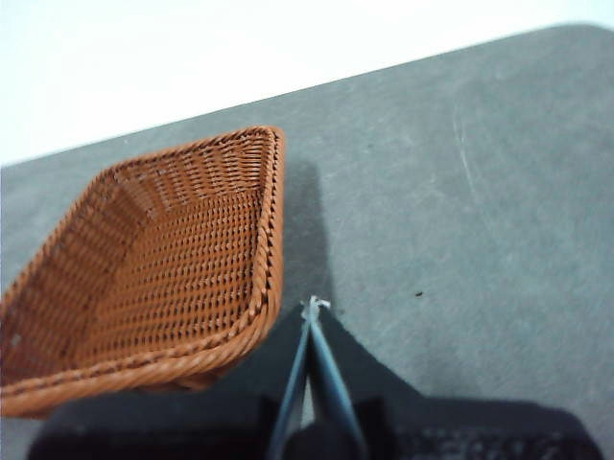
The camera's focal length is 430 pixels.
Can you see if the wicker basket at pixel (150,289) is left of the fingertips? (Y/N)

Y

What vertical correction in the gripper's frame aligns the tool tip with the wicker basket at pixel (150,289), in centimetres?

9.8 cm down

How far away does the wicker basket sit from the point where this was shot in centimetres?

34.5 cm

